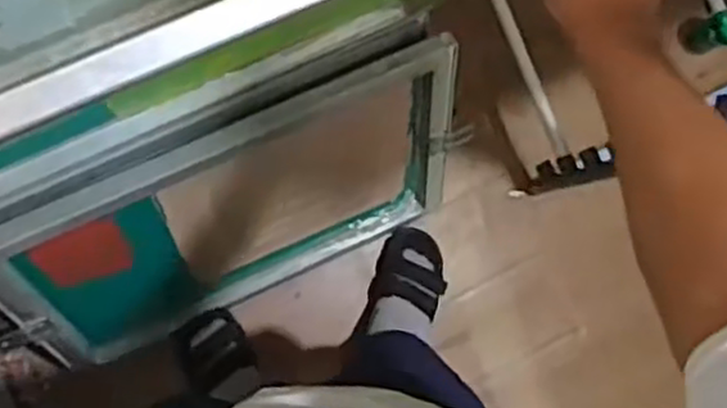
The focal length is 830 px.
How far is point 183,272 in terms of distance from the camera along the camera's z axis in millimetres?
1302

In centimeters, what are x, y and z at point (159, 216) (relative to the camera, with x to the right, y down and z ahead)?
(-28.2, 1.7, 114.3)

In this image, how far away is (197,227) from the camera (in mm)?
1190

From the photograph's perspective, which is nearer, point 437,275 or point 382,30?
point 382,30

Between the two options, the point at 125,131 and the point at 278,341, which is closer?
the point at 125,131

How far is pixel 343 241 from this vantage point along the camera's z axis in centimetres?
142.0

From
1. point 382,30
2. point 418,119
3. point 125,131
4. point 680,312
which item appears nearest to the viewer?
point 680,312

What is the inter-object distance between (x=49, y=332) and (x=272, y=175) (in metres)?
0.394

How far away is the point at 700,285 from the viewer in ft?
1.364

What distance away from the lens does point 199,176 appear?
1102 millimetres

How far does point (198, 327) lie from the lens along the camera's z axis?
1.387 metres

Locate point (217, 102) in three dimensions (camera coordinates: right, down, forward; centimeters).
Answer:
(-17.6, -12.3, 99.4)

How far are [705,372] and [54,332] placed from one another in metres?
1.023

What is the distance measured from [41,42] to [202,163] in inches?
9.96

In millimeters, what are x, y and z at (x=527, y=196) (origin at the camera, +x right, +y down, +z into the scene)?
(293, -13, 1508)

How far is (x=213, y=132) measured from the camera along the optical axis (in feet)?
3.380

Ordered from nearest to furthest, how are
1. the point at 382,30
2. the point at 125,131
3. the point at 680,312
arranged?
the point at 680,312
the point at 125,131
the point at 382,30

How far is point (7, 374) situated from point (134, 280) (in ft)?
1.058

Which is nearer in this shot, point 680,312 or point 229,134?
point 680,312

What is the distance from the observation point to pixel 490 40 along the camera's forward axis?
1457 mm

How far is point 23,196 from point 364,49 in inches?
17.96

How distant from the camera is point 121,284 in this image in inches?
48.47

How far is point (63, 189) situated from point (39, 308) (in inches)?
9.57
